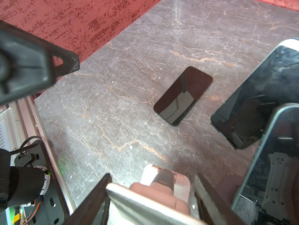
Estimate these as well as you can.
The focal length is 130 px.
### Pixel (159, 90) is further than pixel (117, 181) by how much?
About 6.5 cm.

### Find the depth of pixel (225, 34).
About 35.2 cm.

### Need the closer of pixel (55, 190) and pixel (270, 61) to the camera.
Pixel (270, 61).

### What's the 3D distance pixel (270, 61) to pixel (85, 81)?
About 42.6 cm.

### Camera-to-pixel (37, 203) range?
About 25.5 cm.

